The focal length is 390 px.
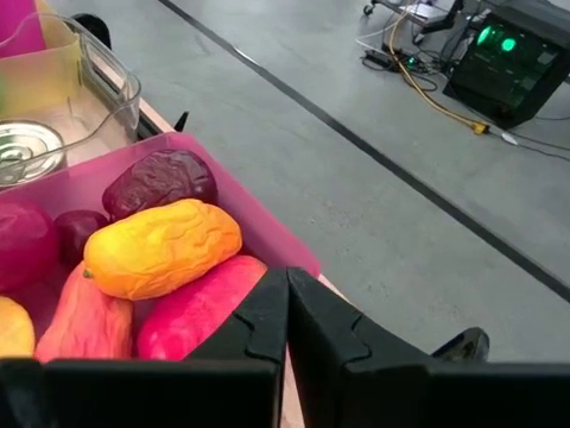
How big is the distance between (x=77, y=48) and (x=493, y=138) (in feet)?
7.956

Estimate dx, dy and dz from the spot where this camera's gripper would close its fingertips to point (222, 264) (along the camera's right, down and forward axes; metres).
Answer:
(-0.045, 0.017, 0.167)

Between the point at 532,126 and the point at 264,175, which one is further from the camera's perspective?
the point at 532,126

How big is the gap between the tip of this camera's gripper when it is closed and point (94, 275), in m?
0.160

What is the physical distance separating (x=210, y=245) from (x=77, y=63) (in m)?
0.297

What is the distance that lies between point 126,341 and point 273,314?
0.626 ft

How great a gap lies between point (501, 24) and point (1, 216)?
106.38 inches

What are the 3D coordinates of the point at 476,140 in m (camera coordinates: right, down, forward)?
(1.079, -0.414, 2.293)

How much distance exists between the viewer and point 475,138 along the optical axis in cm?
230.0

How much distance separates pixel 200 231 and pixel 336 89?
88.29 inches

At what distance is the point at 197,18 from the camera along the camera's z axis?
102.44 inches

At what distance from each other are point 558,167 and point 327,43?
1.607m

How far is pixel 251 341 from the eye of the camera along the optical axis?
2.48 inches

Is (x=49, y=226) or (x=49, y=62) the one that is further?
(x=49, y=62)

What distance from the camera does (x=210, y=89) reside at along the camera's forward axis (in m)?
2.062

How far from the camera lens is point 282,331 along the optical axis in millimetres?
68

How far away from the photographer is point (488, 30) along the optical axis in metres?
2.332

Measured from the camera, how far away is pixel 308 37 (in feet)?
8.972

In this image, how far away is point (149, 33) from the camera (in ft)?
7.676

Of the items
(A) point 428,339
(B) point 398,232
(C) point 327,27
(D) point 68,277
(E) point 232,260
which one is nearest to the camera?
(D) point 68,277

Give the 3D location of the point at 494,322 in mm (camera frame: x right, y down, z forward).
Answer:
(754, 394, 1465)

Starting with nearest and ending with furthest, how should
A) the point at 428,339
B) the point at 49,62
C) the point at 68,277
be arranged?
the point at 68,277 < the point at 49,62 < the point at 428,339

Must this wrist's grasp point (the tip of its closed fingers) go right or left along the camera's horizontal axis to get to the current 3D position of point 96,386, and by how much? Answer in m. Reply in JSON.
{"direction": "left", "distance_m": 0.017}

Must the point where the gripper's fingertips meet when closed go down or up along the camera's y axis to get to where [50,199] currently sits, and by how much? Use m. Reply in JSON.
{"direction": "up", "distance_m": 0.030}

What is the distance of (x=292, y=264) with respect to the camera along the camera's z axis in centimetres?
28.9

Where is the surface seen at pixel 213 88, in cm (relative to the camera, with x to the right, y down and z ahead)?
(-39.5, -68.3, 207.5)

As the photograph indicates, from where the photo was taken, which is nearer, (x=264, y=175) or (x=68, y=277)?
(x=68, y=277)
